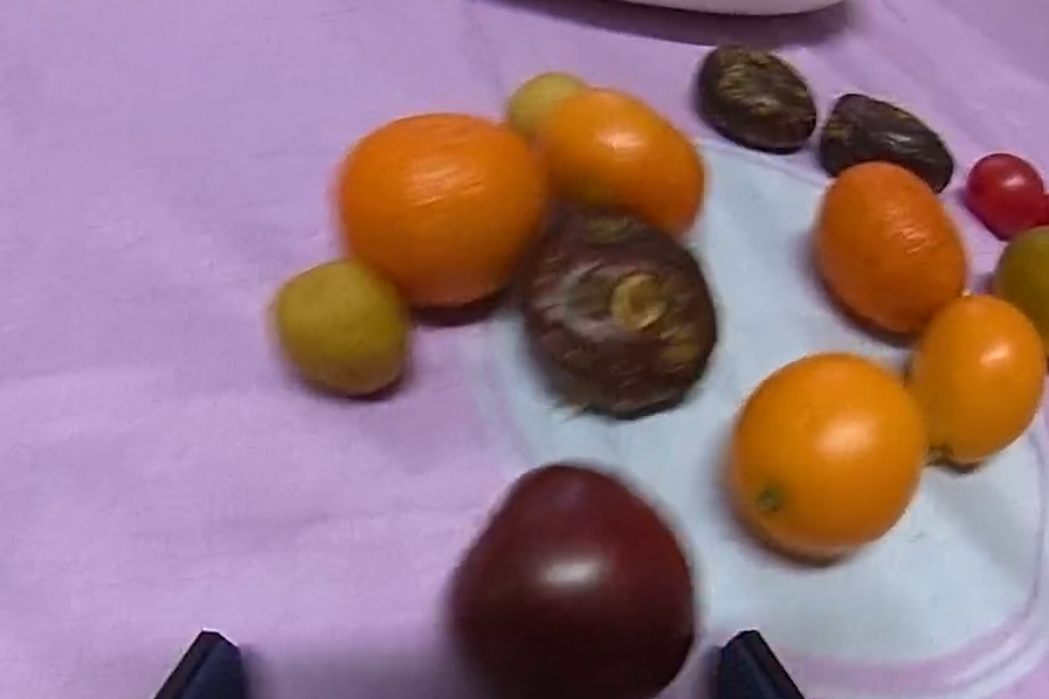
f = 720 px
If a spotlight crossed the photo starting at the right edge, would it light the cherry tomato at column 1005, row 192 before or after lighting the centre? -> before
To switch this shot from landscape to portrait, suppose you rotate it a quarter turn to the left, counterclockwise. Would the small orange fruit at column 829, row 434 then sit below or above the cherry tomato at column 1005, row 192? -> below
If this image were split down the middle into two tiles, which tile would hold the small orange fruit at column 829, row 434, right or left? -> right
If you crop this photo a little at a time from the bottom edge, which of the dark red round fruit at column 577, row 593 or the small orange fruit at column 829, row 434 gets cut off first? -> the dark red round fruit
For a loop over y counting down from height-1 in top-left-origin pixel coordinates, which is reached first, the small orange fruit at column 829, row 434 or the cherry tomato at column 1005, row 192? -> the small orange fruit
If you crop this photo a little at a time from the top edge, which of the cherry tomato at column 1005, row 192 or the dark red round fruit at column 577, row 593 gets cut off first? -> the cherry tomato
